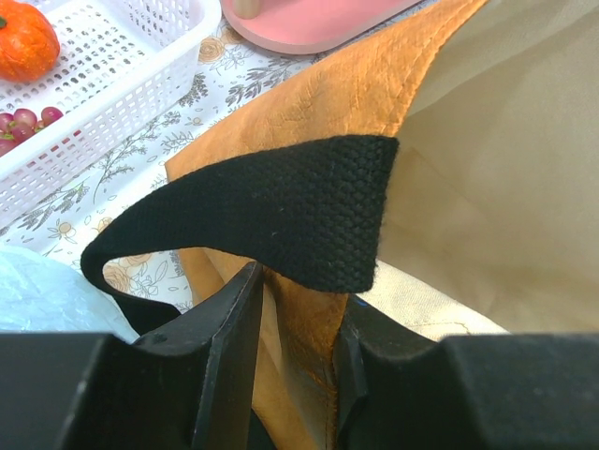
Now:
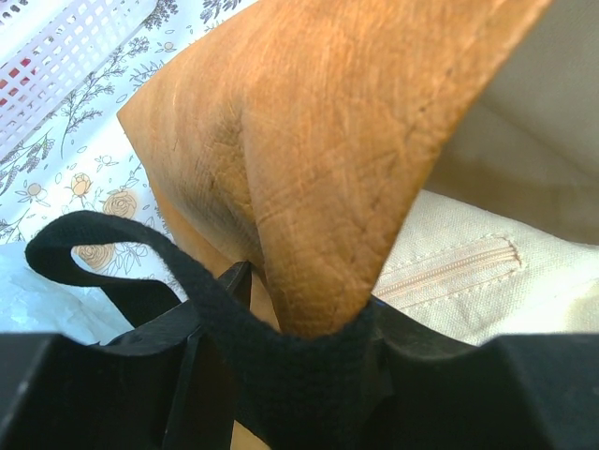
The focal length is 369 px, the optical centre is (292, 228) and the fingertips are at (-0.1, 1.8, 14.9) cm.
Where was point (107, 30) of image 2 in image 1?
[151, 105]
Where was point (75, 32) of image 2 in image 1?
[129, 105]
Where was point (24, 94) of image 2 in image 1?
[78, 149]
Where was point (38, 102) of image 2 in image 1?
[85, 156]
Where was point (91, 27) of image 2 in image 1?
[141, 102]
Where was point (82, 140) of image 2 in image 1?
[114, 189]
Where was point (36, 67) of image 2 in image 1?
[94, 129]
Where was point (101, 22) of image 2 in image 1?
[149, 100]
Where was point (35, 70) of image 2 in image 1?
[92, 132]
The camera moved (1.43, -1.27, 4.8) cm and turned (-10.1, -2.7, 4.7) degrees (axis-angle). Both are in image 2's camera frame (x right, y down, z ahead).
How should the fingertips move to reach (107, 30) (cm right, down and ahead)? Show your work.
Same point in image 1: (151, 105)
Lens distortion: small
Corrected for the turn = (151, 105) rotated by (10.1, 2.7, -4.7) degrees = (148, 43)
Parallax in x = 148 - 107 = 41 px
Pixels from centre = 148 - 292 = -144 px
Depth = (focal length * move right - pixels from centre * move ahead) / parallax = (369 * 1.43 - (-144) * 4.8) / 41 = (527.67 - (-691.2)) / 41 = 1218.87 / 41 = 29.7 cm
Right of the camera ≈ -15.1 cm
Down from the camera ≈ -16.1 cm
From the fingertips = (right, down, depth) - fingertips = (-15.1, -16.1, 29.7) - (-0.1, 1.8, 14.9) = (-15.0, -17.9, 14.8) cm
Is that point where the fingertips would close? no
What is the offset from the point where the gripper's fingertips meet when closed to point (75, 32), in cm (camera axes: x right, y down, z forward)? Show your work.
Same point in image 1: (129, 105)
Lens distortion: small
Corrected for the turn = (129, 105) rotated by (10.1, 2.7, -4.7) degrees = (125, 45)
Parallax in x = 125 - 75 = 50 px
Pixels from centre = 125 - 292 = -167 px
Depth = (focal length * move right - pixels from centre * move ahead) / parallax = (369 * 1.43 - (-167) * 4.8) / 50 = (527.67 - (-801.6)) / 50 = 1329.27 / 50 = 26.6 cm
Right of the camera ≈ -15.9 cm
Down from the camera ≈ -14.4 cm
From the fingertips = (right, down, depth) - fingertips = (-15.9, -14.4, 26.6) - (-0.1, 1.8, 14.9) = (-15.8, -16.2, 11.7) cm
Is that point where the fingertips would close? no
